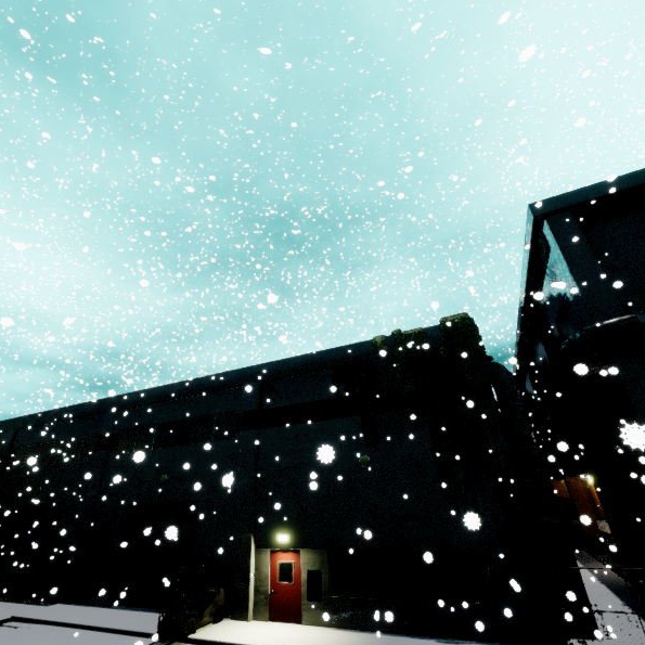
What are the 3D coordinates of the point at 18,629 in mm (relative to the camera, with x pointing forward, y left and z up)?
(15426, 13407, -13538)

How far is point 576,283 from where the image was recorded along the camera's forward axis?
46.5ft

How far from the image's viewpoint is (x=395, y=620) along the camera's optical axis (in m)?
12.4

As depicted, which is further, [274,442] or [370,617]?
[274,442]

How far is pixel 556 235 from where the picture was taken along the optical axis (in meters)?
15.2

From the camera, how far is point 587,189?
595 inches

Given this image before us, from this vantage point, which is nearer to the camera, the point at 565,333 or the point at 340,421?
the point at 340,421

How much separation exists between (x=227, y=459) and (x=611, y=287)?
18.8 meters

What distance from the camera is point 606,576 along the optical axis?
775 inches

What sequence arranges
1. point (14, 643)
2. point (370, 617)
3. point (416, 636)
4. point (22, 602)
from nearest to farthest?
point (416, 636), point (370, 617), point (14, 643), point (22, 602)

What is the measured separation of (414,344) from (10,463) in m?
30.1

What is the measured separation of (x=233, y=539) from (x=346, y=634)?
617 centimetres

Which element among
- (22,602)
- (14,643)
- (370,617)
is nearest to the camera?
(370,617)

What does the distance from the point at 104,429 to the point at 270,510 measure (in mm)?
13325

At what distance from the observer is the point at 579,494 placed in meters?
26.9

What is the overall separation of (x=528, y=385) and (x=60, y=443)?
1655 inches

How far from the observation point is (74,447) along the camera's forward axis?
76.2ft

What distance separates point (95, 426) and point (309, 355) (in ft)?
52.8

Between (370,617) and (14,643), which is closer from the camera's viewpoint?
(370,617)

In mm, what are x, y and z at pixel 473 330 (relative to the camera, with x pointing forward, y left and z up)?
(14977, -6426, -341)

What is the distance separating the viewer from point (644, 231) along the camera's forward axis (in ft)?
47.0

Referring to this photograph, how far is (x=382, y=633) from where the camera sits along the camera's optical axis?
12.4 meters

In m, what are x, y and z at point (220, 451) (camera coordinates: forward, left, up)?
(18.17, 5.34, -6.74)
